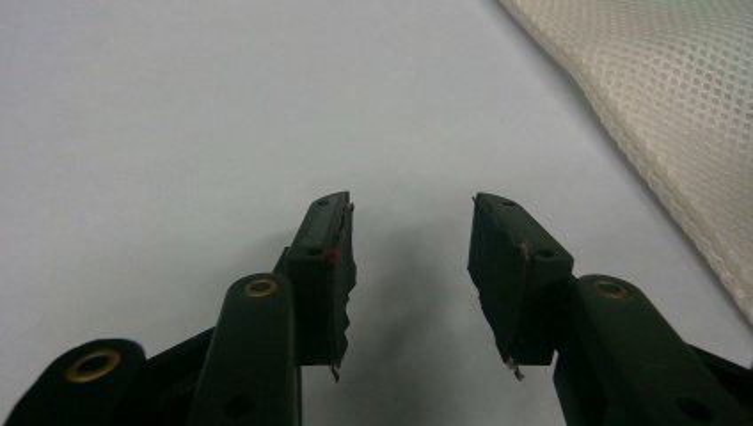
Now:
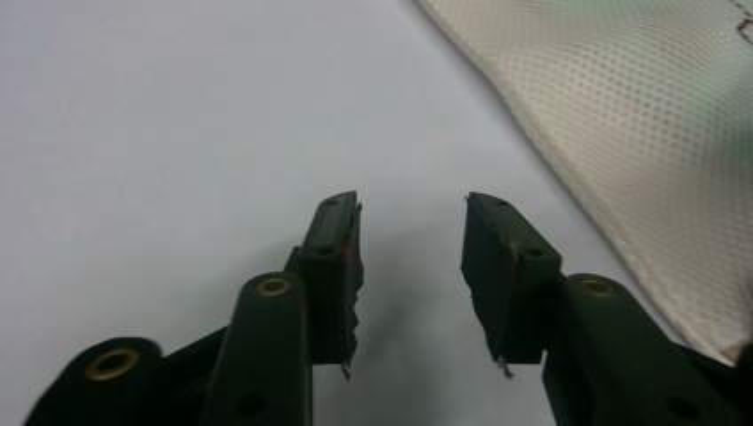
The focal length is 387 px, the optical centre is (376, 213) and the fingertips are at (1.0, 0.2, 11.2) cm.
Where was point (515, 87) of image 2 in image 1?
[600, 82]
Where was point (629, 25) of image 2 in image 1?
[732, 19]
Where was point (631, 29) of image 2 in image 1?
[734, 23]
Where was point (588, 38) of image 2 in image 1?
[685, 31]
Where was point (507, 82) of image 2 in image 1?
[590, 76]
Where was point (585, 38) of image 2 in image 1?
[681, 31]
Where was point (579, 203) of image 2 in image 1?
[668, 211]
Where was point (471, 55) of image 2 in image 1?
[549, 47]
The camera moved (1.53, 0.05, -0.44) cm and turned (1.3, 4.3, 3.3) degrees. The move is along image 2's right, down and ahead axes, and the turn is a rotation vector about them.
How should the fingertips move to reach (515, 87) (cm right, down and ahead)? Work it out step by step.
Match in image 1: (600, 82)
Lens distortion: small
With the camera's turn undone = (600, 82) rotated by (-1.3, -4.3, -3.3) degrees = (554, 85)
Shift in x = 554 - 515 = 39 px
Pixels from centre = 554 - 376 = 178 px
Depth = (focal length × move right - pixels from centre × move ahead) / shift = (387 × 1.53 - 178 × (-0.44)) / 39 = (592.11 - (-78.32)) / 39 = 670.43 / 39 = 17.2 cm
Right of the camera = (x - centre x) × depth / focal length = (515 - 376) × 17.2 / 387 = 6.2 cm
Down from the camera = (y - centre y) × depth / focal length = (87 - 213) × 17.2 / 387 = -5.6 cm
Offset = (right, down, depth) - fingertips = (6.2, -5.6, 17.2) - (1.0, 0.2, 11.2) = (5.2, -5.8, 6.0) cm
Between the fingers? no
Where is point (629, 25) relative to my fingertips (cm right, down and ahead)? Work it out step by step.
Match in image 1: (732, 19)
Lens distortion: small
With the camera's turn undone = (732, 19) rotated by (-1.3, -4.3, -3.3) degrees = (668, 23)
Shift in x = 668 - 629 = 39 px
Pixels from centre = 668 - 376 = 292 px
Depth = (focal length × move right - pixels from centre × move ahead) / shift = (387 × 1.53 - 292 × (-0.44)) / 39 = (592.11 - (-128.48)) / 39 = 720.59 / 39 = 18.5 cm
Right of the camera ≈ 12.2 cm
Down from the camera ≈ -9.1 cm
Offset = (right, down, depth) - fingertips = (12.2, -9.1, 18.5) - (1.0, 0.2, 11.2) = (11.2, -9.3, 7.3) cm
Between the fingers? no
